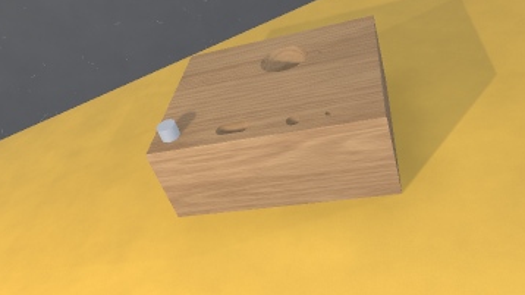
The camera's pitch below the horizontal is 36°.
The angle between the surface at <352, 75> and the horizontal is 0°.
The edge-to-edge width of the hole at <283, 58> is 3.6 cm.
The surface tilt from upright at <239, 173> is 0°.
